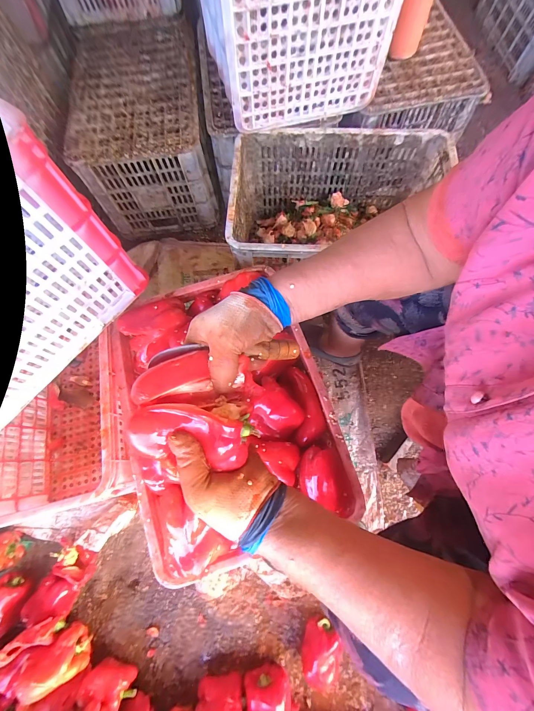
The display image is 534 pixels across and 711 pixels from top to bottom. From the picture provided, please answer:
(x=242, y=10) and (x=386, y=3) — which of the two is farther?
(x=386, y=3)

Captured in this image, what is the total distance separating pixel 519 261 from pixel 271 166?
0.742 m

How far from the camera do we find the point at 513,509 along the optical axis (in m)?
0.191

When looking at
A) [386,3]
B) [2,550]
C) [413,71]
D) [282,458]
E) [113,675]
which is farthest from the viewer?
[413,71]

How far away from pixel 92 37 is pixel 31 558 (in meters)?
1.402

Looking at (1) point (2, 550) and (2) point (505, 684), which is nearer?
(2) point (505, 684)

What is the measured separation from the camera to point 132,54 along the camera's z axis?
76.6cm

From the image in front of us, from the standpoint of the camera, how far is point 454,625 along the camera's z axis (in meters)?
0.210

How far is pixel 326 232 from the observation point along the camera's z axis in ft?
2.705

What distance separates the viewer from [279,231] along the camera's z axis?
85.3cm

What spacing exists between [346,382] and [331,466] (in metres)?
0.376

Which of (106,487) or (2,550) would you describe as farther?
(2,550)

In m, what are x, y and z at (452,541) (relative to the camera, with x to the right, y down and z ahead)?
(0.201, 0.201, 0.306)

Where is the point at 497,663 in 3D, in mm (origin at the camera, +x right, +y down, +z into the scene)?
(147, 196, 180)

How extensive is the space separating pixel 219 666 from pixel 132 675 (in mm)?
183

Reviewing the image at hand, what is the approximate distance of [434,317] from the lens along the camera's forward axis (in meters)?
0.384

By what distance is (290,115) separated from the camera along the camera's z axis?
2.161ft

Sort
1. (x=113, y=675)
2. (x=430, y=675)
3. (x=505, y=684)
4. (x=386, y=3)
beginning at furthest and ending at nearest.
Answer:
(x=113, y=675), (x=386, y=3), (x=430, y=675), (x=505, y=684)

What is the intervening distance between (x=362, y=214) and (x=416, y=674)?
38.10 inches

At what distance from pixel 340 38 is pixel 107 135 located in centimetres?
56.1

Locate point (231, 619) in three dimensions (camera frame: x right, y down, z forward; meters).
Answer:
(-0.083, 0.608, 0.655)

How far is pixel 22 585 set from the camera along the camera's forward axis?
2.140 feet

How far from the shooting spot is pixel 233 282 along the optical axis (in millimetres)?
580
